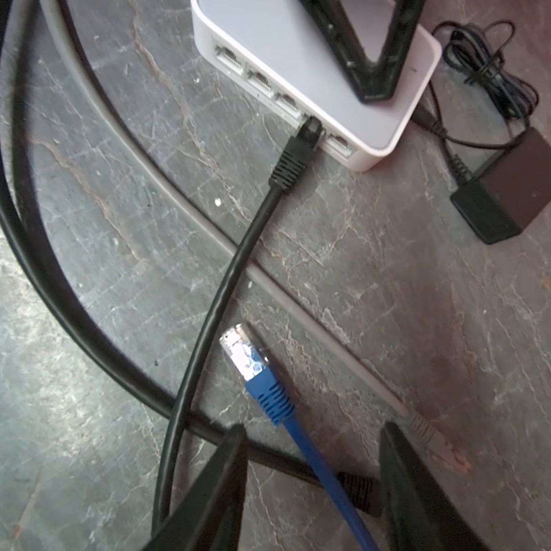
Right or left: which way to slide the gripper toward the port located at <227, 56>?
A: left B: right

A

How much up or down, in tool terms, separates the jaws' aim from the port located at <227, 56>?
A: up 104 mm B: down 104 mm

A

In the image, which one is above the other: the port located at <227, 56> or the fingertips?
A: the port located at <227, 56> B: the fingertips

A

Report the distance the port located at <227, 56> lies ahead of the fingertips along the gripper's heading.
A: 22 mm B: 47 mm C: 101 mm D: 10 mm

C

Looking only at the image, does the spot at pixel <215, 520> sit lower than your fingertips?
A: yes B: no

A

